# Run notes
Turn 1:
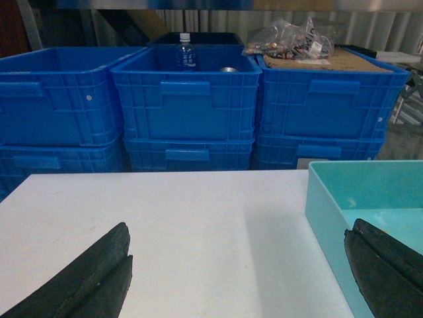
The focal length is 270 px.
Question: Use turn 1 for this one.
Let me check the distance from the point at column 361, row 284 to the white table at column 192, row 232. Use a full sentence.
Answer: The Euclidean distance from the point at column 361, row 284 to the white table at column 192, row 232 measures 355 millimeters.

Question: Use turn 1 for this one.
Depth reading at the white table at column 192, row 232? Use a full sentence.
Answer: The white table at column 192, row 232 is at a depth of 437 millimeters.

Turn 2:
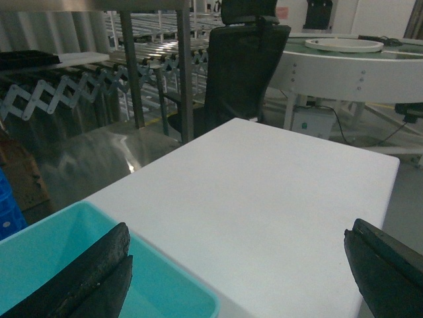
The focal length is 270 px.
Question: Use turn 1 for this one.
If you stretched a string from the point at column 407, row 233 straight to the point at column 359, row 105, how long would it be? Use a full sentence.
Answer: The estimated distance from the point at column 359, row 105 to the point at column 407, row 233 is 300 millimeters.

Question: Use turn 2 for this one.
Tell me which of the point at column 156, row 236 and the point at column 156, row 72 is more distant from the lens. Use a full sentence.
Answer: When the point at column 156, row 236 and the point at column 156, row 72 are compared by camera distance, the farther is the point at column 156, row 72.

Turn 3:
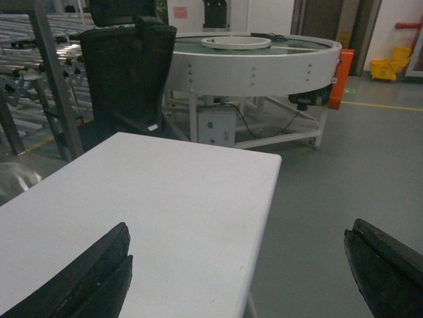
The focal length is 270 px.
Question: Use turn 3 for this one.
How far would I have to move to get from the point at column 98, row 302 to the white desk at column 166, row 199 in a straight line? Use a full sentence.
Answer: The Euclidean distance from the point at column 98, row 302 to the white desk at column 166, row 199 measures 453 millimeters.

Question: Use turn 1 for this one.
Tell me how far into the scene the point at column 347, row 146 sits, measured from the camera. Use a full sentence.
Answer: From the lens, the point at column 347, row 146 is about 645 millimeters away.

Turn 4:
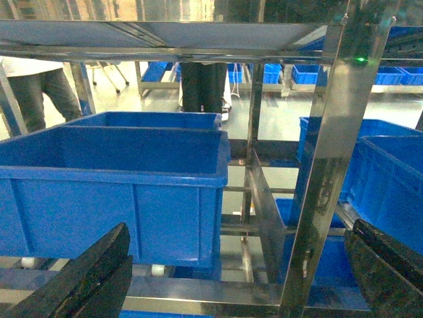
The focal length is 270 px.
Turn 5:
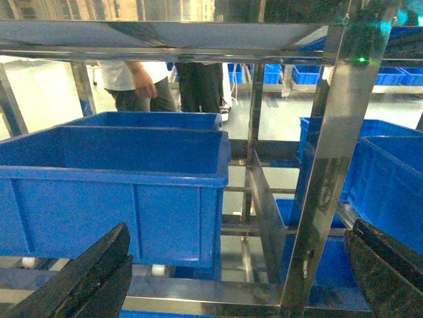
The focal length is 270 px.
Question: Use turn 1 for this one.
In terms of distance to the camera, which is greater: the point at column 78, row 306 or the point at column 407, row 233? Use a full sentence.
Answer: Between the point at column 78, row 306 and the point at column 407, row 233, the more distant from the lens is the point at column 407, row 233.

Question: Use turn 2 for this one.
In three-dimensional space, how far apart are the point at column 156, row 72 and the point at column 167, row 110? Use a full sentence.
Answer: The actual distance between the point at column 156, row 72 and the point at column 167, row 110 is close to 256 millimeters.

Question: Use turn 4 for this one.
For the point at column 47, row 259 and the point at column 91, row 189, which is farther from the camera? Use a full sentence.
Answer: Of the point at column 47, row 259 and the point at column 91, row 189, the one sitting further away is the point at column 47, row 259.

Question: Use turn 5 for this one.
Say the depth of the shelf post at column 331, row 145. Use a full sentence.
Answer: In camera coordinates, the shelf post at column 331, row 145 has a depth of 257 millimeters.

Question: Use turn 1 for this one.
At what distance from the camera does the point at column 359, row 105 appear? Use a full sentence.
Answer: The point at column 359, row 105 has a depth from the camera of 600 millimeters.

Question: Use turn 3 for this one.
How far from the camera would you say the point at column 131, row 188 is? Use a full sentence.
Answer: The point at column 131, row 188 lies at roughly 560 millimeters from the camera.

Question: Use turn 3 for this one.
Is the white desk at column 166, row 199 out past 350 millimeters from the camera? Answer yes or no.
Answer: yes

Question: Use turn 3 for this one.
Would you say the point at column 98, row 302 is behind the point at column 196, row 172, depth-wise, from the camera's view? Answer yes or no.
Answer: no

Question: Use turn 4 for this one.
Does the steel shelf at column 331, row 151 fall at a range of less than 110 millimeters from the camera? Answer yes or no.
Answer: no

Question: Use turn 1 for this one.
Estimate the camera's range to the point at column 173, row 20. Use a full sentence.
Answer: The point at column 173, row 20 has a depth from the camera of 1753 millimeters.

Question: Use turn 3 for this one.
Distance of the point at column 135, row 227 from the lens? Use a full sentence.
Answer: In camera coordinates, the point at column 135, row 227 has a depth of 459 millimeters.

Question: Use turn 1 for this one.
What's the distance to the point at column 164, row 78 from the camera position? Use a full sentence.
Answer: The depth of the point at column 164, row 78 is 541 millimeters.

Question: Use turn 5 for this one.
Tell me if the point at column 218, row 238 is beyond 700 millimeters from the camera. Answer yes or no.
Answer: no

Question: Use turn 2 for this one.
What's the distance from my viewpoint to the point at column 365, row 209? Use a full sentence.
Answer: The distance between the lens and the point at column 365, row 209 is 502 millimeters.

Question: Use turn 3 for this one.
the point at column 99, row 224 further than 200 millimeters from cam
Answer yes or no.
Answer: yes

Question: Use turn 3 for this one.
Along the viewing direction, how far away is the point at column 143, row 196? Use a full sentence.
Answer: The camera is separated from the point at column 143, row 196 by 534 millimeters.

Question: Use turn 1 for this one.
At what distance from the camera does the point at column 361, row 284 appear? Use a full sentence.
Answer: Along the camera's viewing axis, the point at column 361, row 284 is 100 millimeters out.

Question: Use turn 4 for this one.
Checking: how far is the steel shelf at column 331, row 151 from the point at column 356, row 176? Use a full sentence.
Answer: The distance of the steel shelf at column 331, row 151 from the point at column 356, row 176 is about 404 millimeters.

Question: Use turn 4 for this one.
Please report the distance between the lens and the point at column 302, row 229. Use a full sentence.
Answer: From the look of it, the point at column 302, row 229 is 317 millimeters from the camera.

